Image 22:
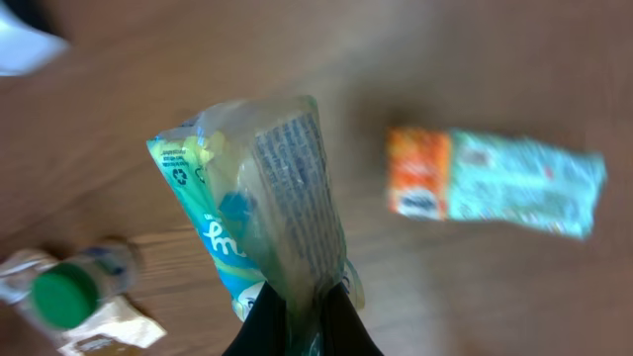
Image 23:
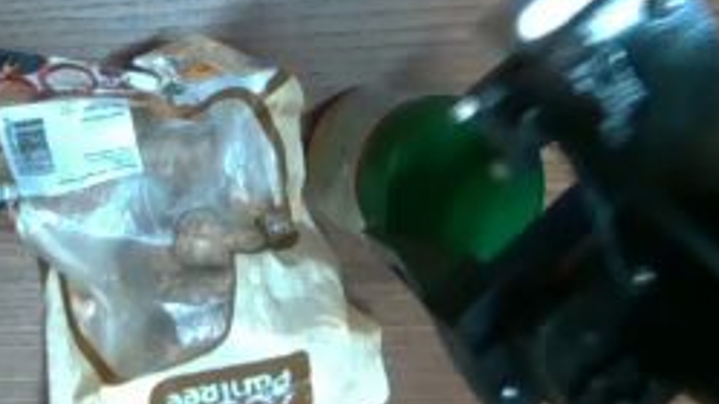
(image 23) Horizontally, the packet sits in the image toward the left.
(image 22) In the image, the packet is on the right.
